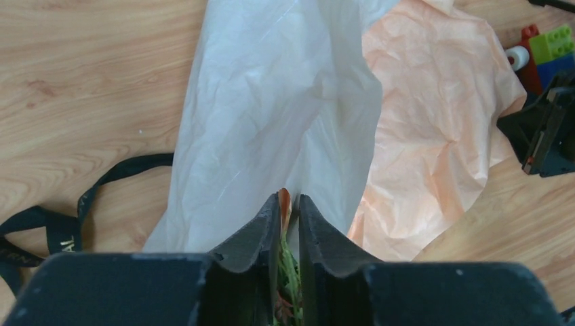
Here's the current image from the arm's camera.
**Question:** What's the spatial distance between the surface at <500, 211> and the surface at <148, 98>? Roughly is fine. Write numbers in words.
**Answer:** forty-four centimetres

**Question:** Work out whether the surface at <148, 98> or the surface at <500, 211> is the more distant one.
**Answer:** the surface at <500, 211>

**Question:** Is the surface at <406, 153> nearer than 20 centimetres to the camera or not?
**Answer:** no

